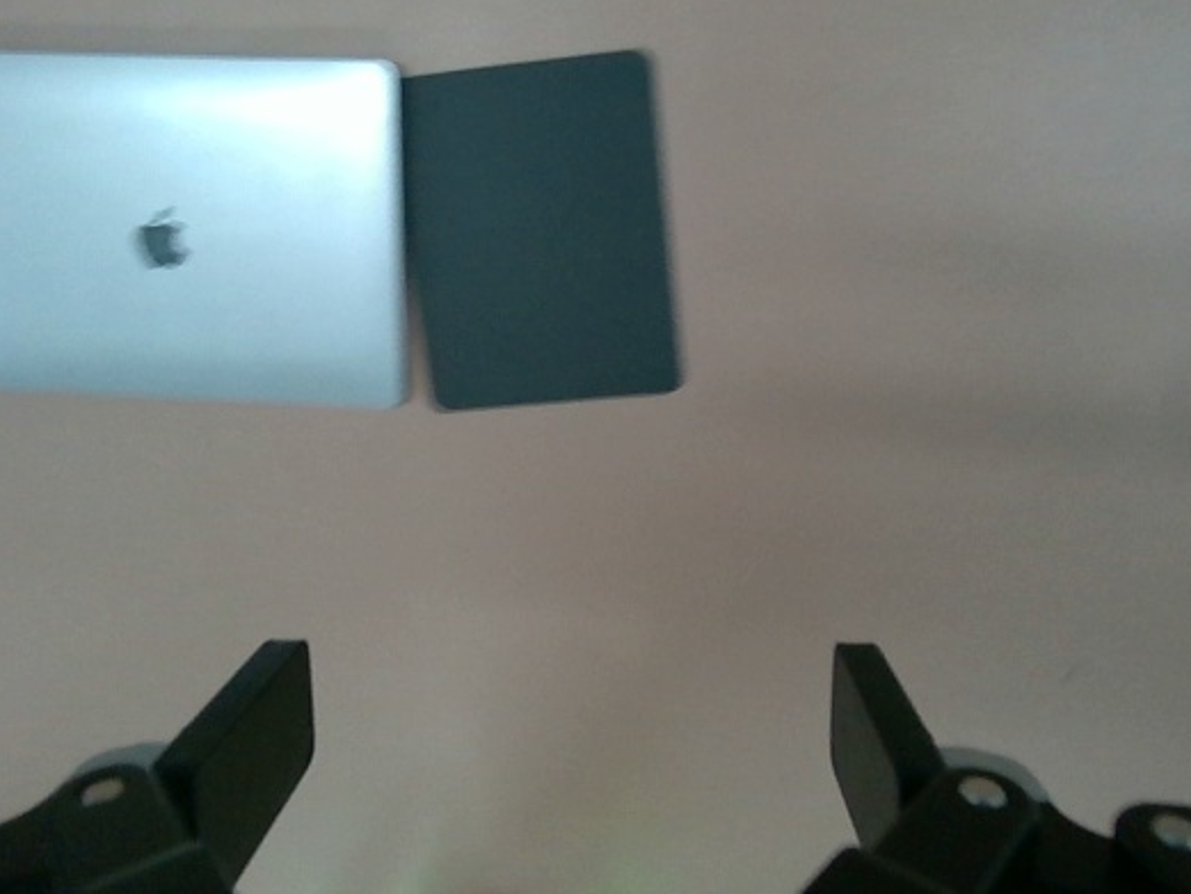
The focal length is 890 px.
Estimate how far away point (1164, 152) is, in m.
0.511
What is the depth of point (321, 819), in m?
0.645
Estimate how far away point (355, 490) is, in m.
0.584
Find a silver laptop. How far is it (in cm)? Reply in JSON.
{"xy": [154, 225], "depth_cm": 54.5}
